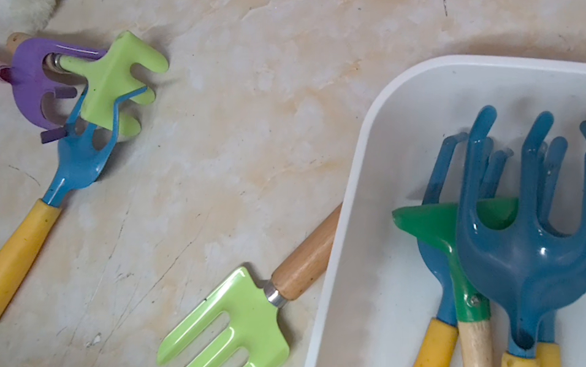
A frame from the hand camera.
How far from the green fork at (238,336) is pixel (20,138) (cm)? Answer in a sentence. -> The Euclidean distance from pixel (20,138) to the green fork at (238,336) measures 29.7 cm.
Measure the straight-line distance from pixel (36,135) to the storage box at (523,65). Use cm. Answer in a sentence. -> In the real scene, pixel (36,135) and the storage box at (523,65) are separated by 42.8 cm, point to point.
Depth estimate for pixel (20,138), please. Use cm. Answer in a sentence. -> In this image, the depth of pixel (20,138) is roughly 45.1 cm.
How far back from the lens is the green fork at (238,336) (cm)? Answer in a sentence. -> The photo places the green fork at (238,336) at a depth of 29.1 cm.
